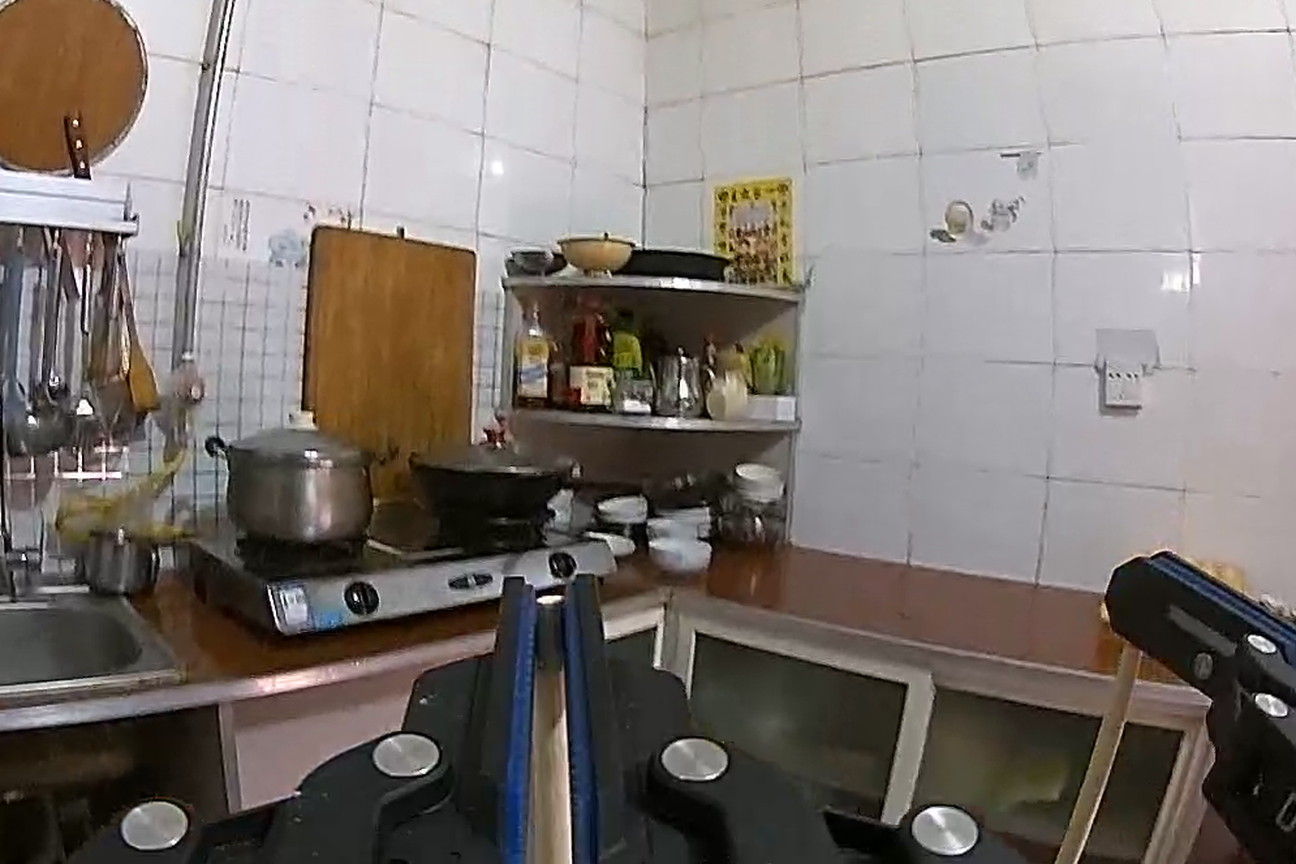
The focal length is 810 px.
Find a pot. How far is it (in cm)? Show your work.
Position in the image: (297, 482)
Endpoints: (278, 427), (313, 543)
Apparent size = sqrt((313 - 278)**2 + (543 - 427)**2) = 121 px
Real size ~ 19.1 cm
Distance = focal length * real size / apparent size = 810 * 19.1 / 121 = 127.9 cm
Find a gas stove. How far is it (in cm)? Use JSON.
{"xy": [405, 571], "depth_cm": 121.4}
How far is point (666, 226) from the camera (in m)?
2.30
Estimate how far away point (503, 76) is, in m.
1.96
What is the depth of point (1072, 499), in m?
1.48
